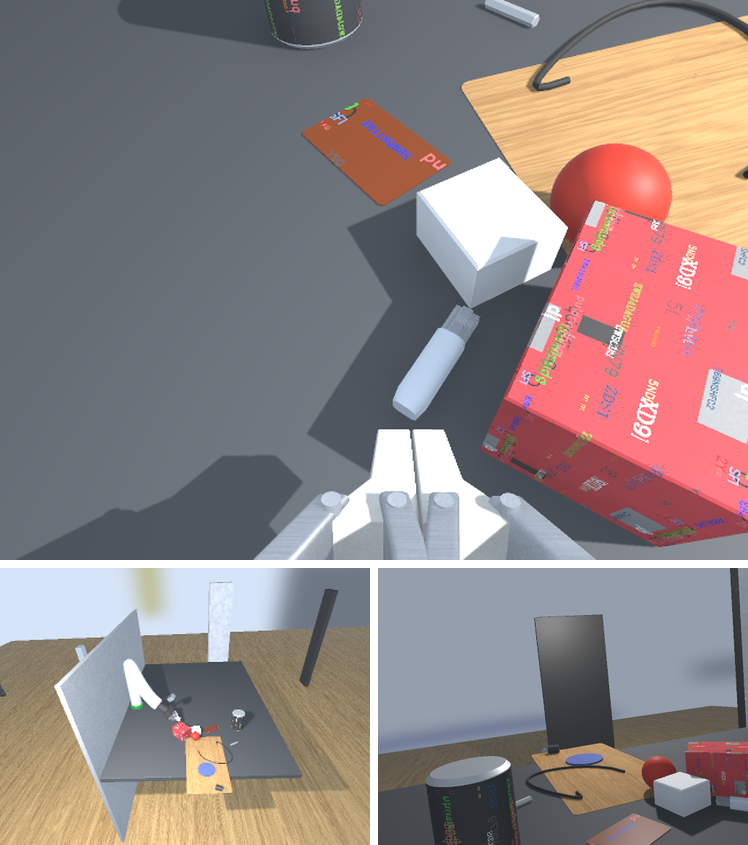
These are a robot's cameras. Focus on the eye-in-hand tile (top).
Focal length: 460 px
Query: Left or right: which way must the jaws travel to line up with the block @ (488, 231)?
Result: right
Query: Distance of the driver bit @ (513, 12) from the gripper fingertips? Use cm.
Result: Looks like 34.5 centimetres.
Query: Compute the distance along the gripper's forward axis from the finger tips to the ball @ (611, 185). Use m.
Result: 0.082 metres ahead.
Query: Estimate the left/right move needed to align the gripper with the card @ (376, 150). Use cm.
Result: Close to 1.1 centimetres left.
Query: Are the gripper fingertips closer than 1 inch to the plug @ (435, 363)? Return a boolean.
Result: false
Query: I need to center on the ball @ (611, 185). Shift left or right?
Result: From what I can see, right.
